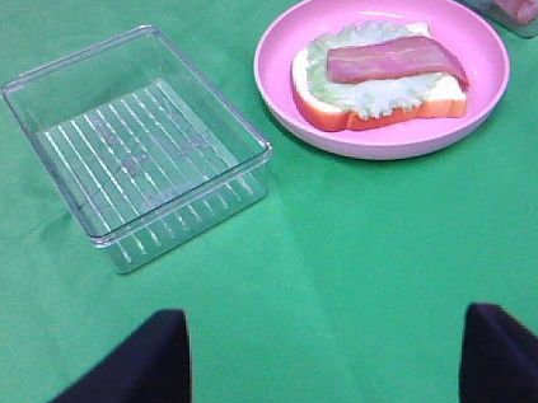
how much further forward from fingertips to the bacon located at 410,55
A: 80.0 cm B: 42.0 cm
B
How big is the gap between the gripper tips and the sandwich located at 373,74?
A: 41.1 cm B: 186.6 cm C: 68.0 cm D: 112.7 cm
A
To center the gripper on the bacon located at 410,55, go left or right?
A: right B: left
A
